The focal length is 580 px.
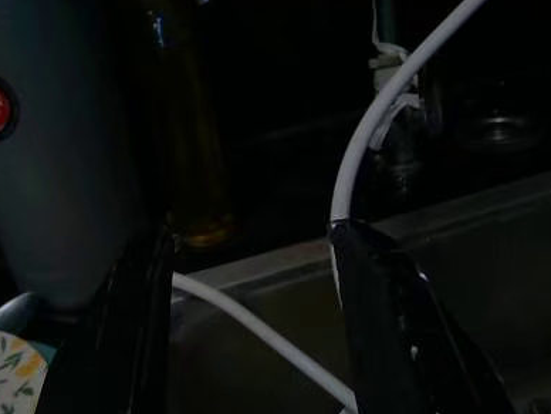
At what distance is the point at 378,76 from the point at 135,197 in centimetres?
23.0

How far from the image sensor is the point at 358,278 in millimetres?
97

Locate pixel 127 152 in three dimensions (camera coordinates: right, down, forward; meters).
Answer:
(-0.106, -0.039, 0.402)

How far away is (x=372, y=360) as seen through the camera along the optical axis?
0.292ft

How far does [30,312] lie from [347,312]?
1.092 feet

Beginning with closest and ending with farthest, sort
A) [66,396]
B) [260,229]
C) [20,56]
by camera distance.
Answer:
[66,396] < [20,56] < [260,229]

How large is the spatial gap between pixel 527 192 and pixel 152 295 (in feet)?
1.580

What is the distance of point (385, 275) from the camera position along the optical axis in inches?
3.46

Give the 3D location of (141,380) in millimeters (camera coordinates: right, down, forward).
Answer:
(-17, 21, 71)

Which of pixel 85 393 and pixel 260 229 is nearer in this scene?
pixel 85 393

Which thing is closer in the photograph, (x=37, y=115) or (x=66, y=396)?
(x=66, y=396)

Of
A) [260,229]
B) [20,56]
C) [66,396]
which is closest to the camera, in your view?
[66,396]

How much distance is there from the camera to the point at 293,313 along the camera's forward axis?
0.458 metres

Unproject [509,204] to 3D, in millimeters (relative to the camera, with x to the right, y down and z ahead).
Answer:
(194, -4, 501)

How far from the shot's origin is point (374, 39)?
1.610 ft

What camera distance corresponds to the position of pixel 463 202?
50.3cm

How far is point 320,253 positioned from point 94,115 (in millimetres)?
209

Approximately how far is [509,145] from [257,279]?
0.865 ft

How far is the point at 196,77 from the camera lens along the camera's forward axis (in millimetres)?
420

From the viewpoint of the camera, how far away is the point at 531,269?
20.24 inches

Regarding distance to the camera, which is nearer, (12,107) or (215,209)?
(12,107)

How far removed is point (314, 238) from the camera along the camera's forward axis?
477 millimetres

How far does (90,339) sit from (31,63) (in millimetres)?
304
